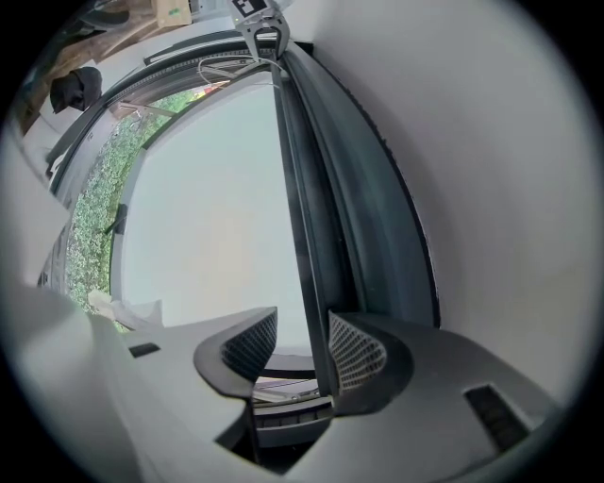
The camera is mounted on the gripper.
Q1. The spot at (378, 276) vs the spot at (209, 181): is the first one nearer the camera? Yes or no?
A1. Yes

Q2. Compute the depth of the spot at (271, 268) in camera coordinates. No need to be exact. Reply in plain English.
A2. I'd say 0.22m.

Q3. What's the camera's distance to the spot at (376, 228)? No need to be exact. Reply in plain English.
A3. The spot at (376, 228) sits about 0.10m away.

